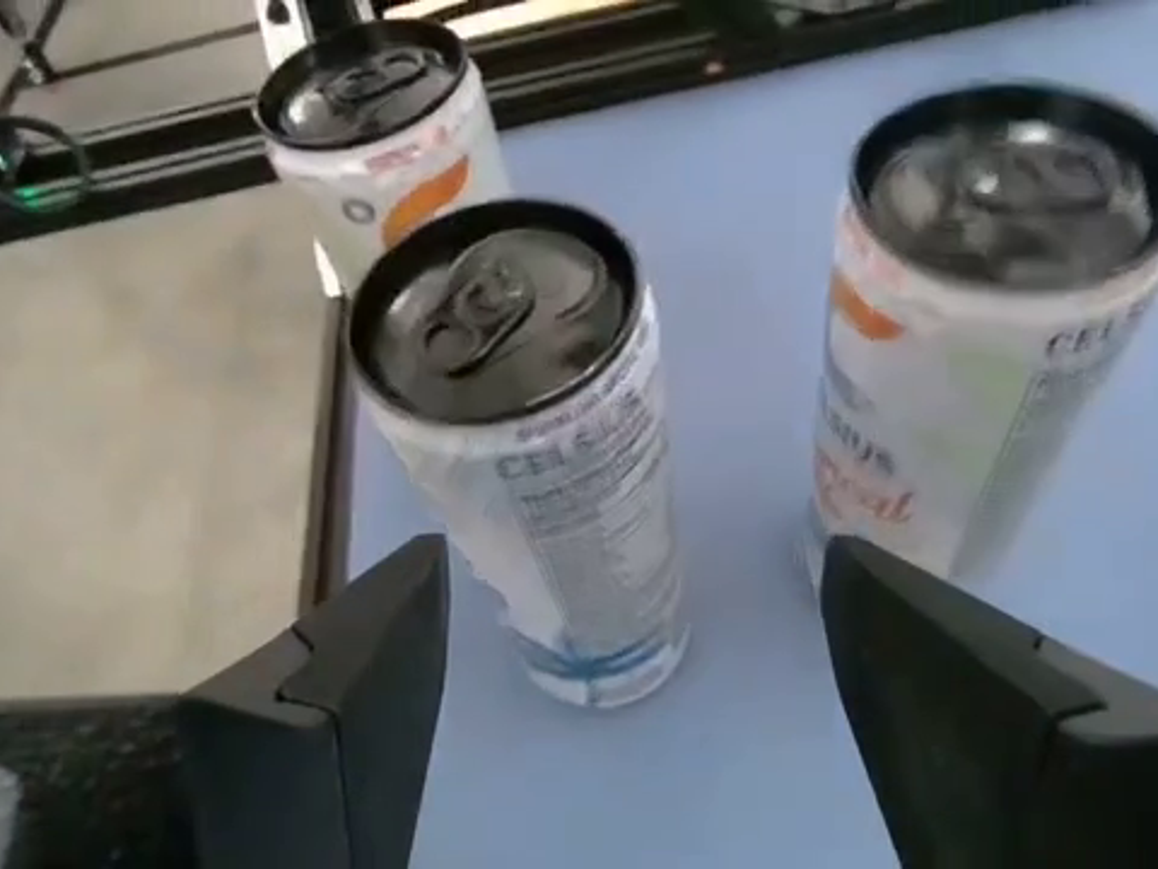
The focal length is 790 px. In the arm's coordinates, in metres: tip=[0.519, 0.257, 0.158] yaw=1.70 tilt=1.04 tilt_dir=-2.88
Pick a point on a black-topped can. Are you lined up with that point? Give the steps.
Black-topped can: pixel (375, 119)
Spot straight below the gripper: (722, 817)
Gap right in the image ≈ -0.057 m
Gap up in the image ≈ 0.125 m
Image right, in the arm's axes = (cos(yaw), sin(yaw)) = (cos(1.70), sin(1.70)) = (-0.129, 0.992)
Image up, in the arm's axes = (-sin(yaw), cos(yaw)) = (-0.992, -0.129)
Move = gap right × image right + gap up × image up = -0.057 × (-0.129, 0.992) + 0.125 × (-0.992, -0.129) = (-0.117, -0.073) m
Goal = tip + move = (0.519, 0.257) + (-0.117, -0.073) = (0.402, 0.184) m
Length of the move = √((-0.117)² + (-0.073)²) = 0.138 m
Lined up (within 0.02 m)? 0.138 ≥ 0.02, so no
